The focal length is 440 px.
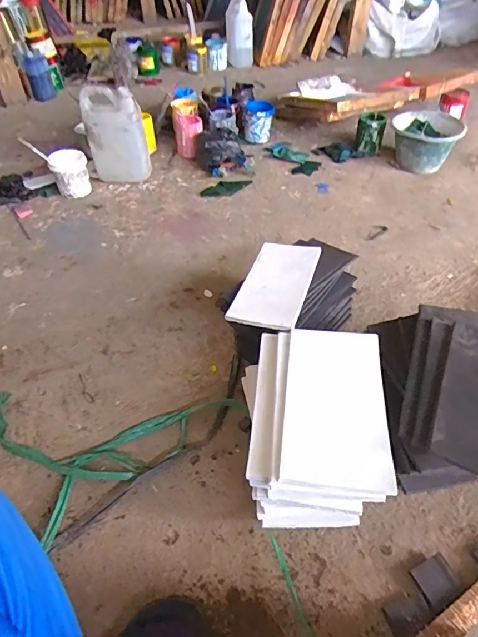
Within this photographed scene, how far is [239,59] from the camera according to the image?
7.314 ft

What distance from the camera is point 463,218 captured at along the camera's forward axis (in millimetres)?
1385

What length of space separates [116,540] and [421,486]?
0.552 metres

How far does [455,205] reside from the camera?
1.430m

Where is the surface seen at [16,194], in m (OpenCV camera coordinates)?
(-0.728, -0.405, 1.440)

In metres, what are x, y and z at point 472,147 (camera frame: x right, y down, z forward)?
(0.878, -0.644, 1.651)

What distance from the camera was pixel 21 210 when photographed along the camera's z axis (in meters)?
1.412

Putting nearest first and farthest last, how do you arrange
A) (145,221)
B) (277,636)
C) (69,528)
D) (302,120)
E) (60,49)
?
1. (277,636)
2. (69,528)
3. (145,221)
4. (302,120)
5. (60,49)

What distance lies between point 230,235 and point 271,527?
869 millimetres

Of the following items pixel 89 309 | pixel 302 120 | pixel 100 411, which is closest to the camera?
pixel 100 411

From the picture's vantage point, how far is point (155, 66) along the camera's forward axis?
2.186 meters

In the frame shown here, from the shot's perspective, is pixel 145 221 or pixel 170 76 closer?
pixel 145 221

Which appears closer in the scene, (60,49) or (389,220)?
(389,220)

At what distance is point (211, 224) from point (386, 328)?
2.384ft

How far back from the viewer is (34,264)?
126.0 centimetres

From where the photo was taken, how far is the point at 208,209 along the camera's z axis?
1.434 m

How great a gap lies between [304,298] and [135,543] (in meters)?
0.548

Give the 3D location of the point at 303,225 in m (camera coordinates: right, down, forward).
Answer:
(0.202, -0.293, 1.383)

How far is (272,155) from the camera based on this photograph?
5.482 ft

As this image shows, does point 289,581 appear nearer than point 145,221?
Yes

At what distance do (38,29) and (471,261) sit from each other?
1.977 m

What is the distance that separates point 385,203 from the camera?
1.453 metres

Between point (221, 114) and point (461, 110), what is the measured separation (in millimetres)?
932
